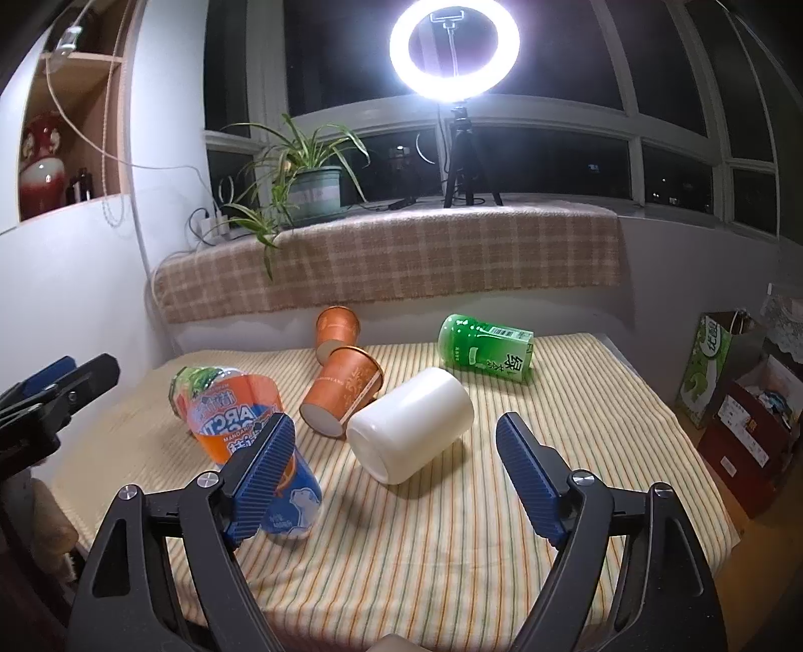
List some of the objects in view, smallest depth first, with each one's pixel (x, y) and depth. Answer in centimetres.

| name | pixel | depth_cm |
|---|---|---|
| blue orange detergent pouch | [226, 417] | 16.6 |
| plaid cloth | [448, 557] | 17.6 |
| orange paper cup | [350, 377] | 31.7 |
| green plastic package | [464, 341] | 37.3 |
| orange paper cup | [337, 326] | 43.8 |
| plaid cloth | [418, 253] | 46.2 |
| black tripod | [466, 164] | 49.2 |
| potted spider plant | [303, 171] | 52.4 |

